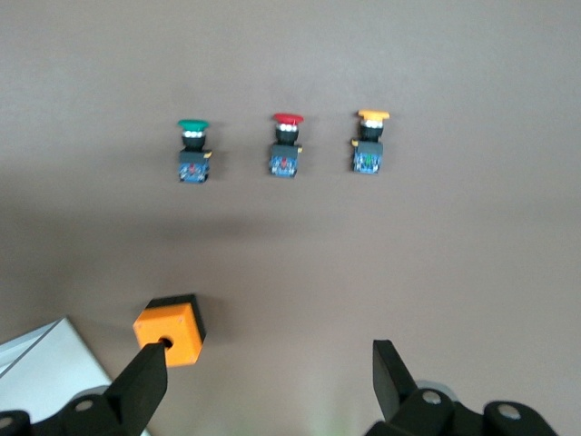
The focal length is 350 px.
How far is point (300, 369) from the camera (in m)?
0.58
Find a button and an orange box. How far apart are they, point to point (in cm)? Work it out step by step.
Button: pixel (192, 151), depth ~ 44.8 cm
Orange box: pixel (170, 329), depth ~ 48.0 cm
Offset across the image ~ 24.1 cm
Depth offset = 48.0 - 44.8 = 3.2 cm
Distance = sqrt(offset across the image**2 + depth offset**2) = sqrt(24.1**2 + 3.2**2) = 24.3 cm
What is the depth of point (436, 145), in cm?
46.8
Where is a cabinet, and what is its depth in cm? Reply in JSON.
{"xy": [45, 363], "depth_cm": 47.8}
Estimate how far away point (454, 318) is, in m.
0.55
